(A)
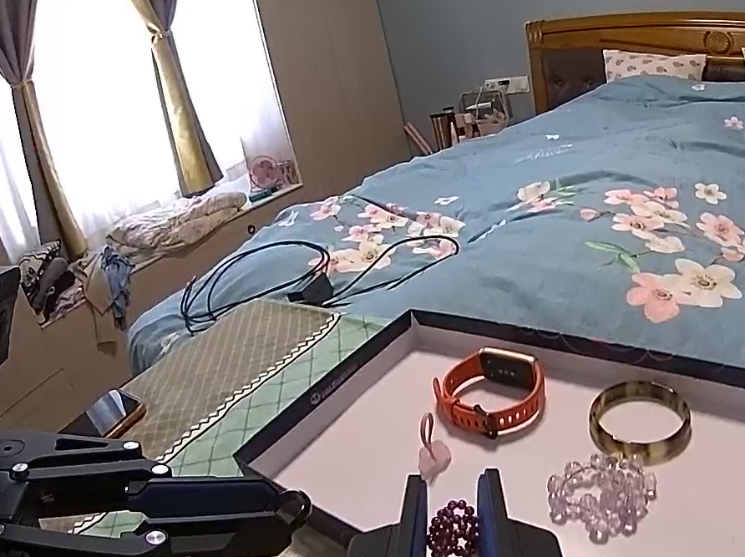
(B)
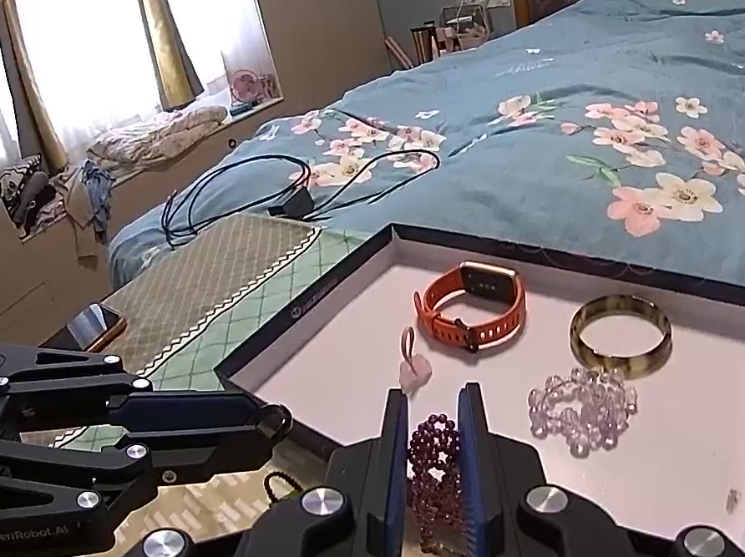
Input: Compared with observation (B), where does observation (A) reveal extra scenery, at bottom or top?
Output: top
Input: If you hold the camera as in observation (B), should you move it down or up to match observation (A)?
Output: up
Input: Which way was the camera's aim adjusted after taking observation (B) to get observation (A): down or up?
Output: up
